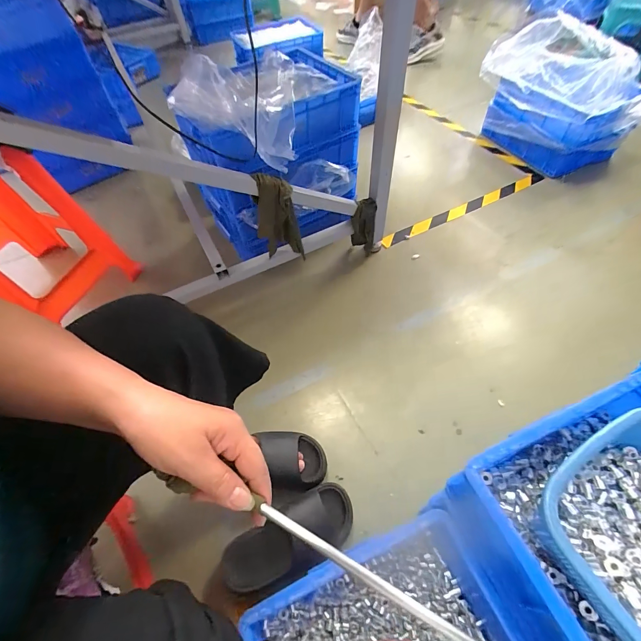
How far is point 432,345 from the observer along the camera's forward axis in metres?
0.868

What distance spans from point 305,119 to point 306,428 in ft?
2.377

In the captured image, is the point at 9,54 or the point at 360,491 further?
the point at 9,54

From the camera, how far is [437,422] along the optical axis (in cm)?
75.1

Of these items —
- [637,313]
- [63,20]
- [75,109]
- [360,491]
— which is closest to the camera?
[360,491]

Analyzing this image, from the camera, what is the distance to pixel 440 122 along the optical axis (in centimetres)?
145.5

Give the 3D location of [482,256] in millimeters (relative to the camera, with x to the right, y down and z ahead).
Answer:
(497, -195, 1041)

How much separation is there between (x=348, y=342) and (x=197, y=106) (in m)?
0.636

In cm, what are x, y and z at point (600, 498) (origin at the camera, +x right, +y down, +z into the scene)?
(34.4, 22.0, 41.1)

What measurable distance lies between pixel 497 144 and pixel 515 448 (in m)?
1.367

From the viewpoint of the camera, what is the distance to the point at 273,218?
81.6 cm

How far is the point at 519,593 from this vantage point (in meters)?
0.391

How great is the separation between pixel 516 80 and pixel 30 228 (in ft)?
5.701

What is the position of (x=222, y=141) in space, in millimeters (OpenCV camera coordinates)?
(-205, -371, 699)

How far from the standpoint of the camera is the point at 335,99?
81.0 centimetres

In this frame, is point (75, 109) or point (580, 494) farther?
point (75, 109)

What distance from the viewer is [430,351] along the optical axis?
2.815 feet

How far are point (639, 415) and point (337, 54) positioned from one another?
7.411 ft

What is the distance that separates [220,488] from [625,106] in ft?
4.997

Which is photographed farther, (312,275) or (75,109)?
(75,109)

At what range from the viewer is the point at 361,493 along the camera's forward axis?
2.162 ft

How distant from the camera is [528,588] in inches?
15.00

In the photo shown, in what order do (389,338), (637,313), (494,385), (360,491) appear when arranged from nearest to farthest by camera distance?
(360,491) < (494,385) < (389,338) < (637,313)
